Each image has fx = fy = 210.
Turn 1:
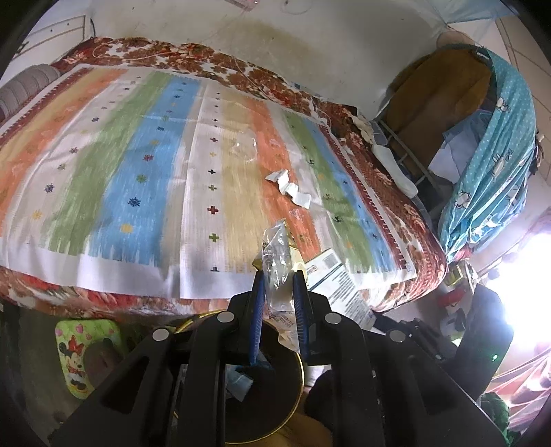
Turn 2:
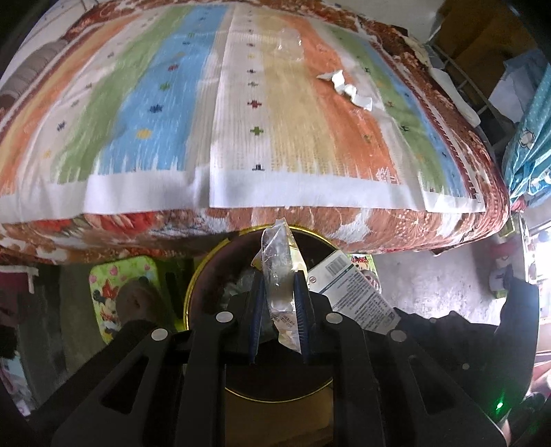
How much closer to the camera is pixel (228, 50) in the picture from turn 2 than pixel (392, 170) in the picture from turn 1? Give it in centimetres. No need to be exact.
76 centimetres.
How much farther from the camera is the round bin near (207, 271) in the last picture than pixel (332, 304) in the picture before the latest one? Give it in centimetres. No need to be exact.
7 centimetres.
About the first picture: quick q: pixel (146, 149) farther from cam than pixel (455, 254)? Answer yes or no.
No.
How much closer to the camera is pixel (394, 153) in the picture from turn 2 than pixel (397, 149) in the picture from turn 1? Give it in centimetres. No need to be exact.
83 centimetres.
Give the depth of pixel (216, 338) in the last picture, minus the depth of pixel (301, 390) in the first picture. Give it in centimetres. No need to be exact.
-23 centimetres.
